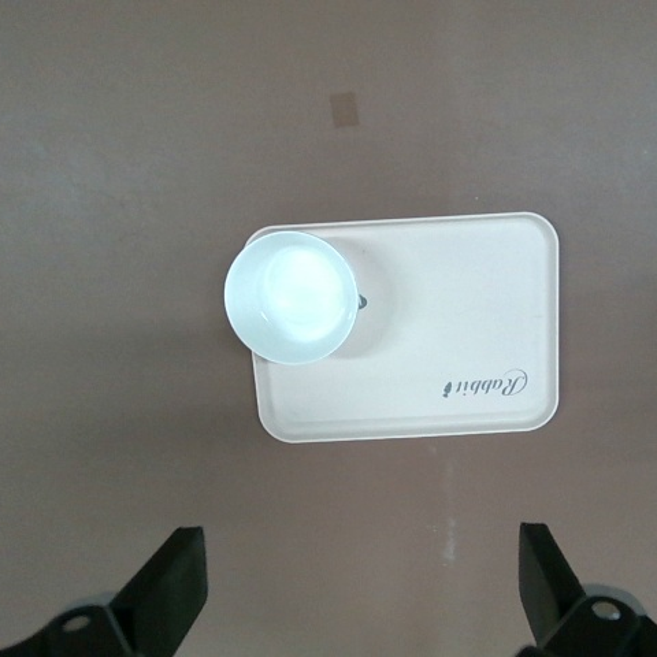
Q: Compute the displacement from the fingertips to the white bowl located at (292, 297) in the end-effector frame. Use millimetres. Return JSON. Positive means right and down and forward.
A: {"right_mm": -93, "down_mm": -67, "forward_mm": 354}
